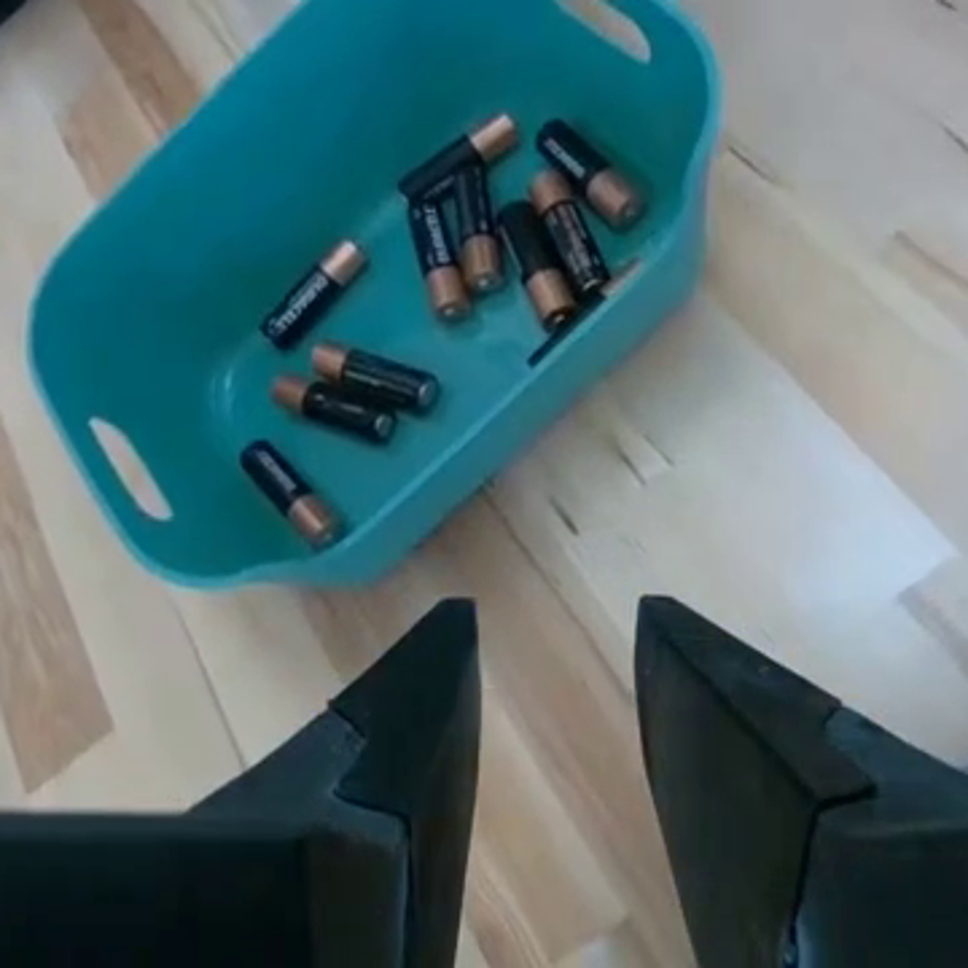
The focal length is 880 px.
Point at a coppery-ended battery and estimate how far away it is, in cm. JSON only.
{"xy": [305, 305], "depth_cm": 32.8}
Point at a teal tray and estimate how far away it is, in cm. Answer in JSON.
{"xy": [377, 76], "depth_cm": 30.2}
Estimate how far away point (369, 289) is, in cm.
33.2
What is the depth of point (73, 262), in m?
0.286
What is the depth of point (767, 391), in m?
0.268
